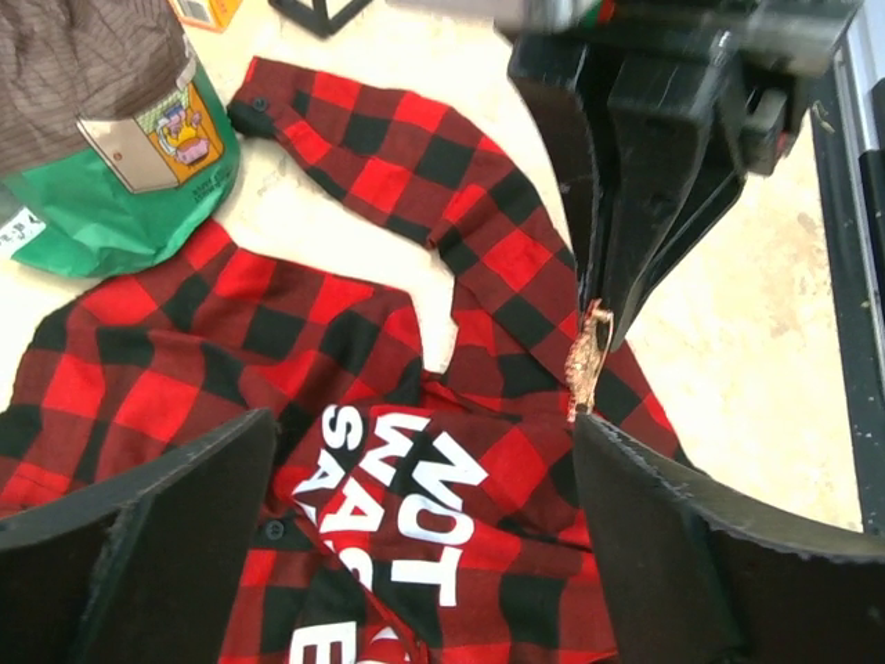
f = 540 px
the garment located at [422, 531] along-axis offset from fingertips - 2.4 cm.
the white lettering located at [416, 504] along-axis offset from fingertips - 3.6 cm.
